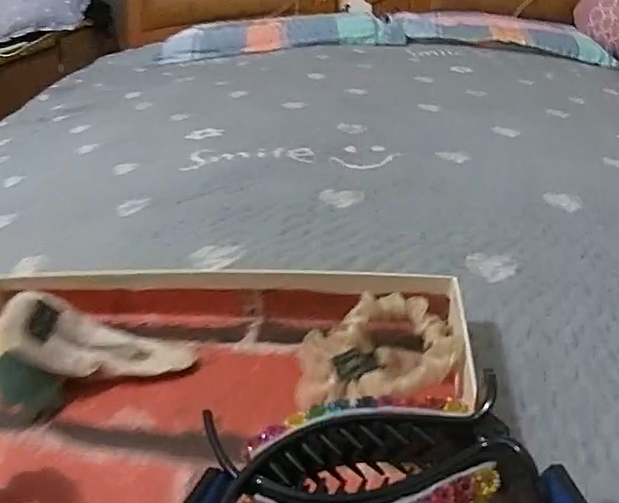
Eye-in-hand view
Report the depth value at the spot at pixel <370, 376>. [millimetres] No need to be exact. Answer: 224
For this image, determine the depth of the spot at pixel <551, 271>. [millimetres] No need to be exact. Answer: 322
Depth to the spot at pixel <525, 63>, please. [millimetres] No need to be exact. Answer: 1042
